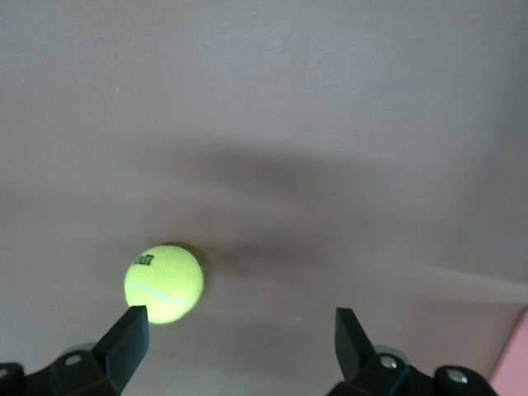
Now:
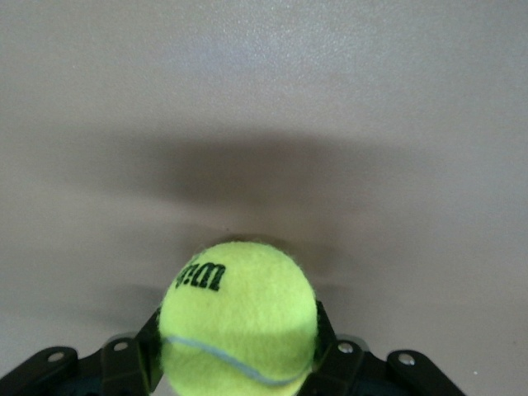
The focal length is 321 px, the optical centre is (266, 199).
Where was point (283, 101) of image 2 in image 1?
[187, 180]
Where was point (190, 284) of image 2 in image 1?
[138, 263]
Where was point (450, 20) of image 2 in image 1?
[258, 147]
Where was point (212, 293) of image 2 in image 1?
[147, 266]
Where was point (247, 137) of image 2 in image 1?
[171, 196]
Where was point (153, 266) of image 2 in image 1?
[128, 257]
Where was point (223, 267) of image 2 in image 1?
[152, 256]
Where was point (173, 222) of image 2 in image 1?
[137, 235]
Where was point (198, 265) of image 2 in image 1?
[142, 256]
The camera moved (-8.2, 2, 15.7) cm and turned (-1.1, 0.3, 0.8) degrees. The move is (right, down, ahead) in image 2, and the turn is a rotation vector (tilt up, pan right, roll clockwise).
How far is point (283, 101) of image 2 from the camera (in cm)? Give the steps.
Match in image 1: (187, 180)
Lens distortion: small
Without the rotation = (187, 180) rotated by (1.1, -0.3, -0.8) degrees = (185, 175)
Disparity in x = 185 - 283 = -98 px
Pixels from centre = 185 - 266 = -81 px
Depth = (focal length * move right - pixels from centre * move ahead) / disparity = (321 * (-8.2) - (-81) * 15.7) / (-98) = (-2632.2 - (-1271.7)) / (-98) = -1360.5 / (-98) = 13.9 cm
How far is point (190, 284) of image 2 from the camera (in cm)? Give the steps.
Match in image 1: (138, 263)
Lens distortion: small
Without the rotation = (138, 263) rotated by (1.1, -0.3, -0.8) degrees = (137, 259)
Disparity in x = 137 - 190 = -53 px
Pixels from centre = 137 - 266 = -129 px
Depth = (focal length * move right - pixels from centre * move ahead) / disparity = (321 * (-8.2) - (-129) * 15.7) / (-53) = (-2632.2 - (-2025.3)) / (-53) = -606.9 / (-53) = 11.5 cm
